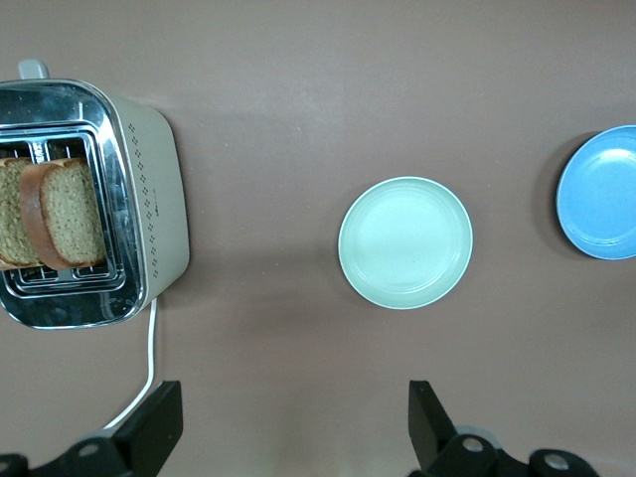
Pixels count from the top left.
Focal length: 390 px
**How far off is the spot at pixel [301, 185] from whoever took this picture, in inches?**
I'd say 22.2 in.

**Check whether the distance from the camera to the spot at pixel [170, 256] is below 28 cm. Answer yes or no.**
No.

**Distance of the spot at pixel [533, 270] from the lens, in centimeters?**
It's 60.3 cm away.

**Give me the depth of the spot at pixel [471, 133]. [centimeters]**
Looks like 55.9 cm.

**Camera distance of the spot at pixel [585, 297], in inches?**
The spot at pixel [585, 297] sits about 24.2 in away.

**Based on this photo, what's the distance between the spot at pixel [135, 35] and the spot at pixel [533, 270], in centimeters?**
Somewhere around 67.4 cm.

